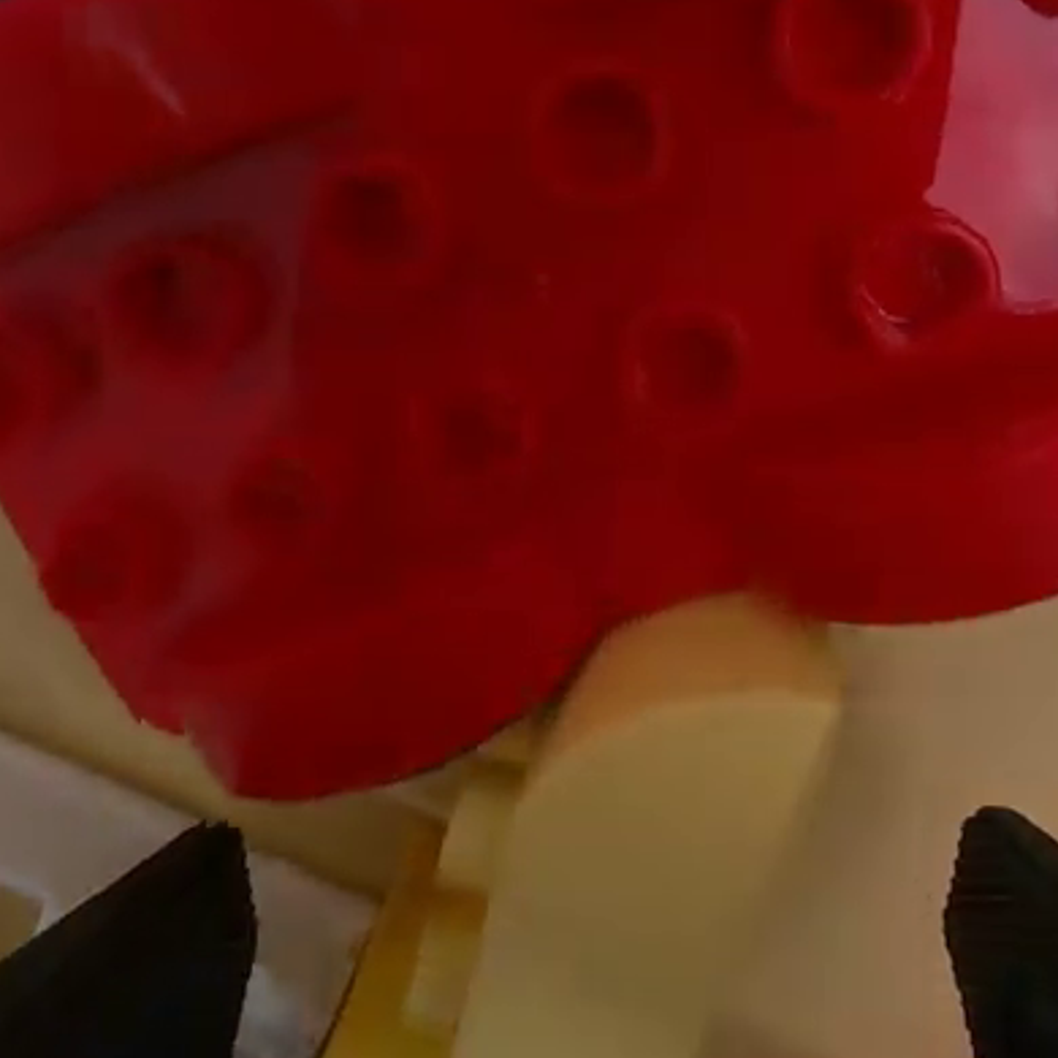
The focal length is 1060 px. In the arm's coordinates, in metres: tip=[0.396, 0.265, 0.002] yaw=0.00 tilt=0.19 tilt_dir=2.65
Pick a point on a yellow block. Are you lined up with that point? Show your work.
Yellow block: at (630, 912)
Going straight down, the gripper lands at: (603, 874)
Error right in the image ≈ 0.003 m
Error up in the image ≈ 0.006 m (measured parallel to the ground, though from here the point appears below the landing spot)
Image right, in the arm's axes = (cos(yaw), sin(yaw)) = (cos(0.00), sin(0.00)) = (1.000, 0.000)
Image up, in the arm's axes = (-sin(yaw), cos(yaw)) = (0.000, 1.000)
Move = error right × image right + error up × image up = 0.003 × (1.000, 0.000) + 0.006 × (0.000, 1.000) = (0.003, 0.006) m
Target = tip + move = (0.396, 0.265) + (0.003, 0.006) = (0.399, 0.271) m
Length of the move = √(0.003² + 0.006²) = 0.007 m
Lined up (within 0.02 m)? 0.007 < 0.02, so yes
